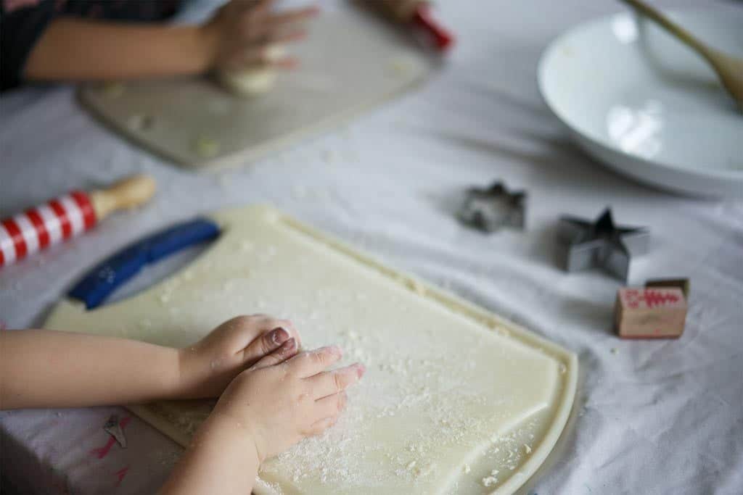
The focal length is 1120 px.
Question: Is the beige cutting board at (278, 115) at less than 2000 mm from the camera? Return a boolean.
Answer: true

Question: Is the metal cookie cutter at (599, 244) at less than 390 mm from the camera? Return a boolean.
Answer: false

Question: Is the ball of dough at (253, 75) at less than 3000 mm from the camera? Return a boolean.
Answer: true

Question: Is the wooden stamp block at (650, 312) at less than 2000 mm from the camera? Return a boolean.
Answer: true

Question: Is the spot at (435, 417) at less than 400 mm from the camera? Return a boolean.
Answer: false

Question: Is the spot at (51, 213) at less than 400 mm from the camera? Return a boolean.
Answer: false

